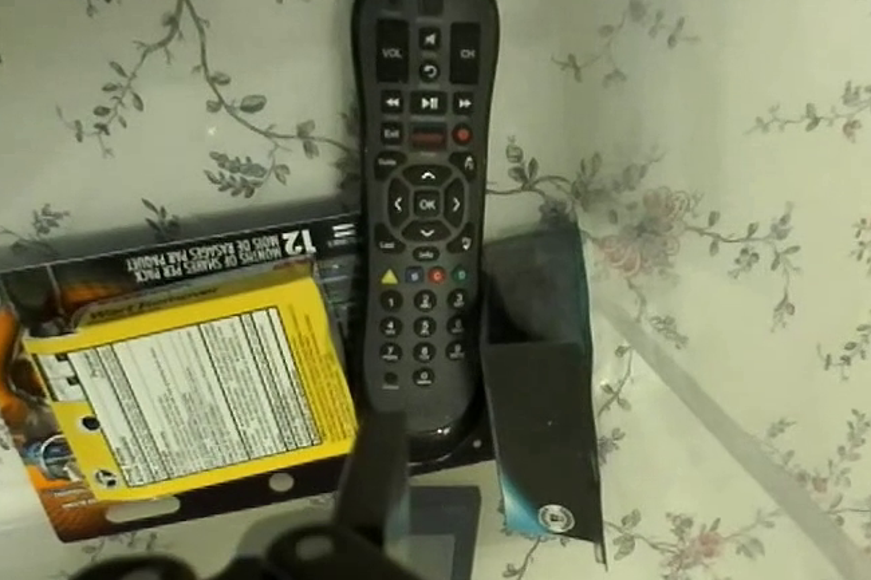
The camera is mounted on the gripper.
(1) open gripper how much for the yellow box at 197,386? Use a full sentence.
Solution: To fit around the yellow box at 197,386, the fingers should spread 11.0 cm.
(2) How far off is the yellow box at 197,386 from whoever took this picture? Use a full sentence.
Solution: The yellow box at 197,386 lies at roughly 37.7 cm from the camera.
